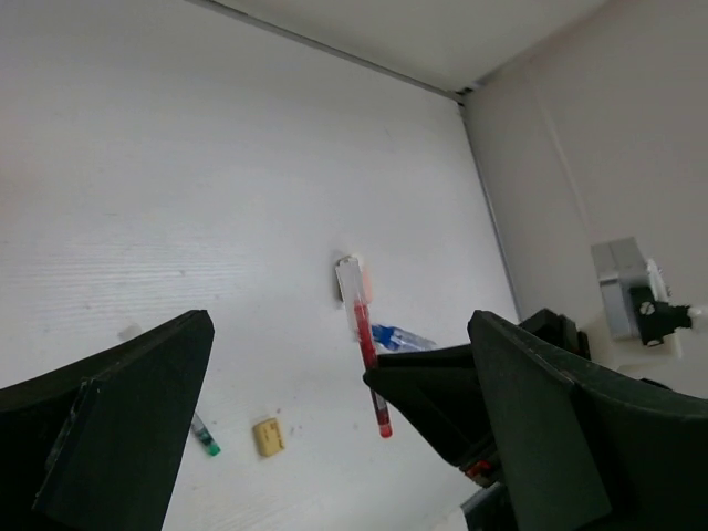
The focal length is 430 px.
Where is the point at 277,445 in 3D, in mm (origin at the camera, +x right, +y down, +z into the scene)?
(-81, 175, 435)

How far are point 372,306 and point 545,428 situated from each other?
0.50m

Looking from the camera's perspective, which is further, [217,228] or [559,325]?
[217,228]

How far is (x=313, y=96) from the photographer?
2.028ft

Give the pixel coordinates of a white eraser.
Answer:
[352, 281]

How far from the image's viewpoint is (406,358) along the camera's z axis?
0.929ft

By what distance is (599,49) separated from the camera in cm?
78.9

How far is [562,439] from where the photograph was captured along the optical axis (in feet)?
0.28

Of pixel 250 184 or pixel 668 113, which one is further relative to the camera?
pixel 668 113

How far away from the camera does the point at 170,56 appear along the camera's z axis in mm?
476

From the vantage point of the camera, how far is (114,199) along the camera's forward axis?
1.306 ft

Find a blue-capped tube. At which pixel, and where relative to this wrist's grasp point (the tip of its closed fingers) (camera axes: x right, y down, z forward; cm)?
(398, 334), offset (6.1, 6.7, 42.4)

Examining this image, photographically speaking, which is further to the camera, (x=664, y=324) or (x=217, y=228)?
(x=217, y=228)

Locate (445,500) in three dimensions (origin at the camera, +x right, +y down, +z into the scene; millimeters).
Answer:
(122, 316, 594)

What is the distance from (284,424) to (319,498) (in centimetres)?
8.9

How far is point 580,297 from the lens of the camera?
84.1 cm

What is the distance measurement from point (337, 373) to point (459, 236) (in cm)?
38.5

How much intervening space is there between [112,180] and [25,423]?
0.39 metres

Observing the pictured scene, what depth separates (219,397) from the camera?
16.40 inches
